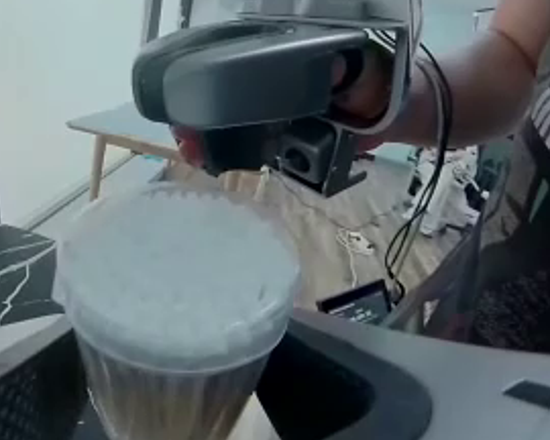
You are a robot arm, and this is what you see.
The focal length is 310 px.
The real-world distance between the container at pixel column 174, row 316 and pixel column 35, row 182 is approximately 162.2 cm.
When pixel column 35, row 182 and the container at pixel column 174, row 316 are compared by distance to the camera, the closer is the container at pixel column 174, row 316.
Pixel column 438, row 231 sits 287.4 cm from the camera.
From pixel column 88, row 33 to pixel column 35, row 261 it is 149.5 cm.
